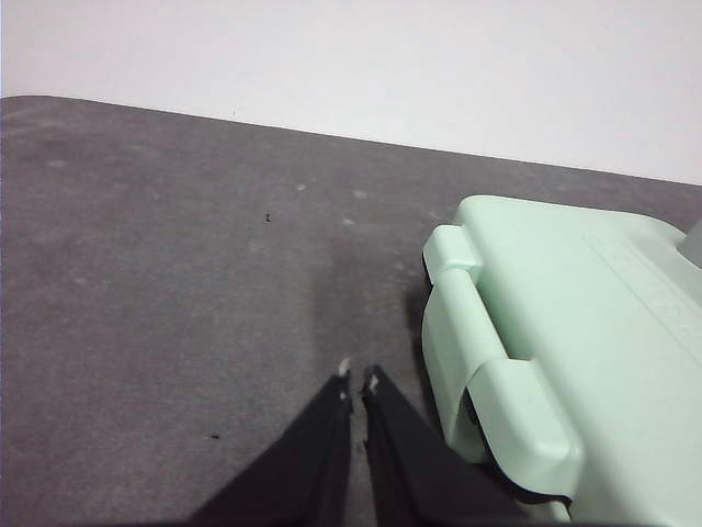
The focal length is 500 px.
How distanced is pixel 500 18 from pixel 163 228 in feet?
1.622

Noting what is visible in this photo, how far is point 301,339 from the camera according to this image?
0.324 meters

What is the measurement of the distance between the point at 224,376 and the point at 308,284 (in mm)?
110

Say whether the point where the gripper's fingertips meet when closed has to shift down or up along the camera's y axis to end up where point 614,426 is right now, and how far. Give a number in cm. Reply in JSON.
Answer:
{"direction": "down", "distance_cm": 2.8}

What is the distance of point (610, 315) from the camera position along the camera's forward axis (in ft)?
0.786

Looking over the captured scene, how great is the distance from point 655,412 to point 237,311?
0.246m

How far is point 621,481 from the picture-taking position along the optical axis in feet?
0.531

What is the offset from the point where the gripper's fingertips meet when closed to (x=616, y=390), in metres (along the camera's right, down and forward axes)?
(0.099, 0.019, 0.071)

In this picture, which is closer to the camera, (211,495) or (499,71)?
(211,495)

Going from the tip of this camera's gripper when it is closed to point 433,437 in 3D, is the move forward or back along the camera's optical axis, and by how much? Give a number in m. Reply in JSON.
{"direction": "back", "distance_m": 0.038}

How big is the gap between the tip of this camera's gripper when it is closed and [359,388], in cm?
17.8

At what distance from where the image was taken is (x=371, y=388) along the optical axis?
10.6cm

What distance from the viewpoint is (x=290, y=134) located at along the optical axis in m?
0.674

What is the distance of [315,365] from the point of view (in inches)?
12.05

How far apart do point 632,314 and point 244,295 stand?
0.791 feet

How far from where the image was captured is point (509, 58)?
0.662 meters

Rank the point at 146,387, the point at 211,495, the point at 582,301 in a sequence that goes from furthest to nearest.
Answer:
the point at 146,387
the point at 582,301
the point at 211,495

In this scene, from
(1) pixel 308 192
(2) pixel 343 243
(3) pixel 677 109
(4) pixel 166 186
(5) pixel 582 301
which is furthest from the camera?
(3) pixel 677 109

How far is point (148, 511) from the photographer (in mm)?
216

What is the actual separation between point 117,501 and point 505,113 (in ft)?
2.158

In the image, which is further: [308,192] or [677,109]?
[677,109]

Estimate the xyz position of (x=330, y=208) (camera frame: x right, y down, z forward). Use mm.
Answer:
(-29, -56, 500)

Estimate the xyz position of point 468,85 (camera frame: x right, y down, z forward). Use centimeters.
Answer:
(14.9, -24.3, 67.8)

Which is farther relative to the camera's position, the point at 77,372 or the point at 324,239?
the point at 324,239

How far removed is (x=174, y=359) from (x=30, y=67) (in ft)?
1.791

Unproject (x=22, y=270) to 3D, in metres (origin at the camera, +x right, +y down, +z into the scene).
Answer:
(-0.227, 0.004, 0.337)

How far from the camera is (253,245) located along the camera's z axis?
413 millimetres
